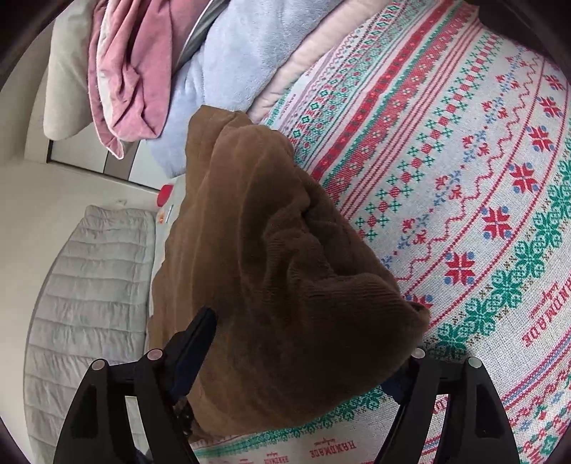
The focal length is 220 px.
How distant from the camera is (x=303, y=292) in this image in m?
0.081

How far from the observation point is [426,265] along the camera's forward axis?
0.092 metres

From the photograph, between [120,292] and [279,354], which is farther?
[120,292]

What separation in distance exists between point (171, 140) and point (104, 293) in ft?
2.909

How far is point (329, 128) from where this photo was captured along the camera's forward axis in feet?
0.553

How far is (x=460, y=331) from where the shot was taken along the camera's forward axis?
7.0cm

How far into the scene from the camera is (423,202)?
0.098m

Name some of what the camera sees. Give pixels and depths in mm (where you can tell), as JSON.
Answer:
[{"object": "patterned bedspread", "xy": [481, 178]}, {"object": "brown garment", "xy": [321, 292], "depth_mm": 77}]

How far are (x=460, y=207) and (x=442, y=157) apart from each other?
31mm

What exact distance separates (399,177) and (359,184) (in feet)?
0.097

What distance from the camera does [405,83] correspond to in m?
0.108

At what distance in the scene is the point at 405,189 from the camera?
0.108m

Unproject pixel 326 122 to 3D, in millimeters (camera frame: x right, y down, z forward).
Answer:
(36, -116, 172)

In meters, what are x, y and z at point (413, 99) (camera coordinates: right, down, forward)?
(0.086, -0.102, 0.103)

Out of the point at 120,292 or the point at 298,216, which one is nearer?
the point at 298,216

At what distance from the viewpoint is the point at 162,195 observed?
165.4cm

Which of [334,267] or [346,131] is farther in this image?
[346,131]

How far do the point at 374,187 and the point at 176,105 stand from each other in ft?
0.912
